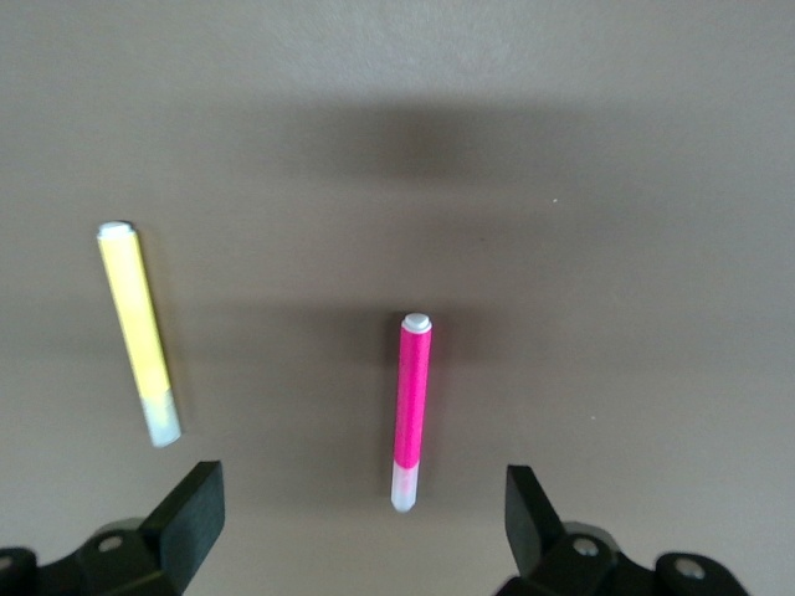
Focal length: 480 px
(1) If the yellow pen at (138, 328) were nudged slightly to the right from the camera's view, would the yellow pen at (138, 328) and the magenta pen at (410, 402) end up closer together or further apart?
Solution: closer together
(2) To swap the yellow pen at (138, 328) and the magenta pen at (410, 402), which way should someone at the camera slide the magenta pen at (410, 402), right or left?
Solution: left
